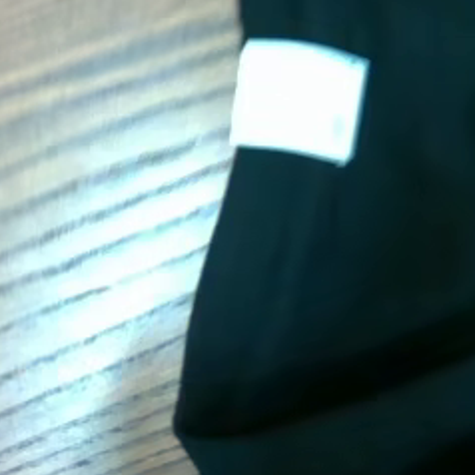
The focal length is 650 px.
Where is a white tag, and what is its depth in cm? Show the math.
Position in the image: (300, 78)
Edge pixels: (237, 89), (359, 109)
Span in pixels = √((359 - 237)² + (109 - 89)²) = 124 px
Real span ≈ 3.3 cm
Depth = focal length · real span / span in pixels = 650 · 3.3 / 124 = 17.3 cm
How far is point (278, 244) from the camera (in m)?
0.174
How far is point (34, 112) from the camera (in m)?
0.179
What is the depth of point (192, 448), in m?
0.170
